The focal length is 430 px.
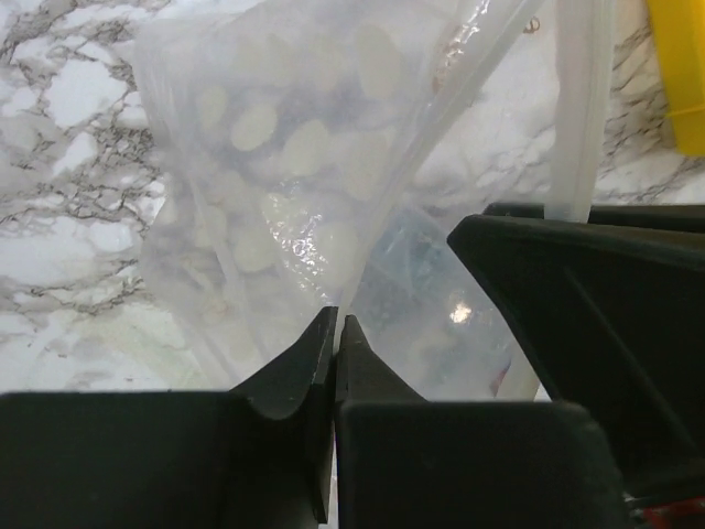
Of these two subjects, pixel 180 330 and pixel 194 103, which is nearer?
pixel 194 103

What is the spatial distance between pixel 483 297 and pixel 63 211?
1.071 ft

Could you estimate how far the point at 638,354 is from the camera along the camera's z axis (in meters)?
0.104

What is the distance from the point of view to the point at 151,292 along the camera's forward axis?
334 mm

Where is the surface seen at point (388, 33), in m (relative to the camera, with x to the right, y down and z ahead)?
(0.024, -0.170, 0.309)

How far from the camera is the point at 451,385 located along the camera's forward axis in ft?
1.169

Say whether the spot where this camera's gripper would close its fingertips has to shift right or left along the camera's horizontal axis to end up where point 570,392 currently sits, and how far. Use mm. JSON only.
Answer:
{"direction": "right", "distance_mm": 67}

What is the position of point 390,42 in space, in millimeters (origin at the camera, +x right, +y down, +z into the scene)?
(25, -164, 310)

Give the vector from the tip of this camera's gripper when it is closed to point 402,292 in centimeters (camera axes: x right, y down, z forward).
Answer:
(4.3, -0.1, 18.9)

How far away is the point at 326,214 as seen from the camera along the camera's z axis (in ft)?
1.095

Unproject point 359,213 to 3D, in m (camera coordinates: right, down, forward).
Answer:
(0.003, -0.044, 0.336)

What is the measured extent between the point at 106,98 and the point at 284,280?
183 millimetres

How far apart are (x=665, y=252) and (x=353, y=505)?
0.094 meters

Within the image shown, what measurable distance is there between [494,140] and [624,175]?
10.9 cm

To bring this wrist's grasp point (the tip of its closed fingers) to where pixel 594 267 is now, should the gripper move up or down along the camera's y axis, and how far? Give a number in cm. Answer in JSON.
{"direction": "up", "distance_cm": 1.9}

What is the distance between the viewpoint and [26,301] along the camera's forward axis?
0.330 m

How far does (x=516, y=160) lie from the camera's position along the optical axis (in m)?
0.328

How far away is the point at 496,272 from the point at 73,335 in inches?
13.41

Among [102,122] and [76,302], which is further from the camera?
[76,302]

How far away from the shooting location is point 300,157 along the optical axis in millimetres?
325

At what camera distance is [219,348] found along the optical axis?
346 millimetres

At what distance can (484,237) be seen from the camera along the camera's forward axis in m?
0.129

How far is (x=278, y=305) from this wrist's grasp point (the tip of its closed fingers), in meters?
0.203

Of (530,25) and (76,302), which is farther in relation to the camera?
(76,302)

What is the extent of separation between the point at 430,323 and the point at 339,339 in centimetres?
23.7
